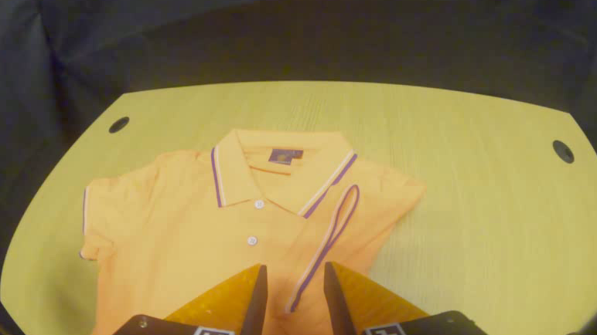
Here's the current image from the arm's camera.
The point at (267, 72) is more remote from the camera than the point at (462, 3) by 23cm.
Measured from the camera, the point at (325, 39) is 37cm away.
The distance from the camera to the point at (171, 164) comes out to 31cm.
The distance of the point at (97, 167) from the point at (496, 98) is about 80cm.
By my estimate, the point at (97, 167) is 36cm from the camera.
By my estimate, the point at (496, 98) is 36cm from the camera.
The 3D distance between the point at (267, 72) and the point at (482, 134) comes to 42cm.
